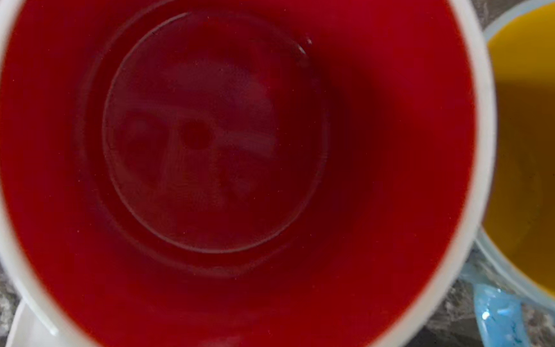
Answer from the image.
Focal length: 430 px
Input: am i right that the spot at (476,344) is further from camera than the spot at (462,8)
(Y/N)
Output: Y.
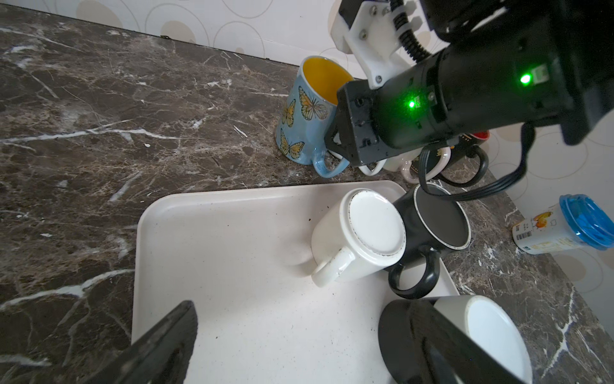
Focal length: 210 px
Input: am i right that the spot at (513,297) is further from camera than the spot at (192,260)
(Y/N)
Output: Y.
